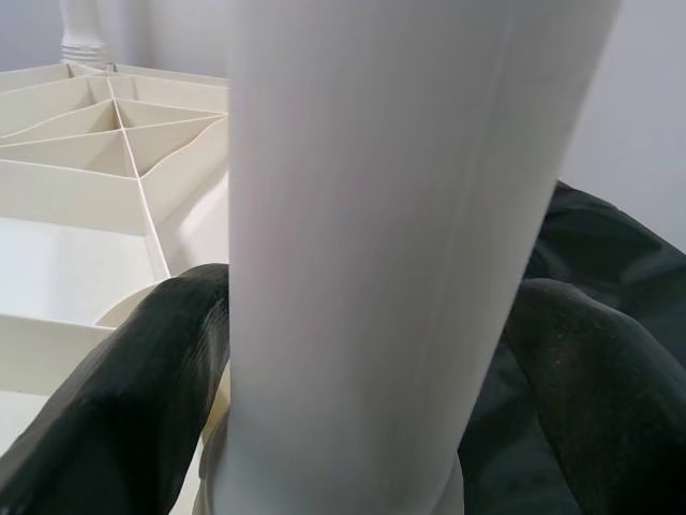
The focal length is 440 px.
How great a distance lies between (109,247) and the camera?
22.4 cm

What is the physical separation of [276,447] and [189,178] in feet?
0.817

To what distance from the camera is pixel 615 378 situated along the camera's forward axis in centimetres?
6.3

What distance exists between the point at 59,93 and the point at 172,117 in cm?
10.8

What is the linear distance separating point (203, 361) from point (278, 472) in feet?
0.067

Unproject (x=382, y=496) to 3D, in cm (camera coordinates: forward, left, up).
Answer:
(6.4, -0.5, -3.6)

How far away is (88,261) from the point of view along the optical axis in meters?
0.215

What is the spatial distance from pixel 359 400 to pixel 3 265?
8.69 inches

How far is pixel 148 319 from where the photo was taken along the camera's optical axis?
2.56 inches

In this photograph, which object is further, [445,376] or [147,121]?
[147,121]

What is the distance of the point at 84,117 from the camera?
310mm

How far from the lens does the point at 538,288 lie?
8.5 cm

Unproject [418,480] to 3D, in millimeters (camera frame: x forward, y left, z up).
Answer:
(67, -11, -35)

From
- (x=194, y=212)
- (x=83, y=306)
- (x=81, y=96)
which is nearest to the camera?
(x=83, y=306)

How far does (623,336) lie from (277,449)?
0.054 metres

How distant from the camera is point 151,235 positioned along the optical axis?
0.653 feet

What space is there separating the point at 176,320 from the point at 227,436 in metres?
0.020

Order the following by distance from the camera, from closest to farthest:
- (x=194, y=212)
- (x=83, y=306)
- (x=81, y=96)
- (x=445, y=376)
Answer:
(x=445, y=376)
(x=83, y=306)
(x=194, y=212)
(x=81, y=96)

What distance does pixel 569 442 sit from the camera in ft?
0.232

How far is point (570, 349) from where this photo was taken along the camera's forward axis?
72 millimetres

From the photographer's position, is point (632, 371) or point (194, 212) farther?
point (194, 212)

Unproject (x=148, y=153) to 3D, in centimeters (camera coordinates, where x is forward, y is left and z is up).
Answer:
(29.7, 13.5, 6.8)
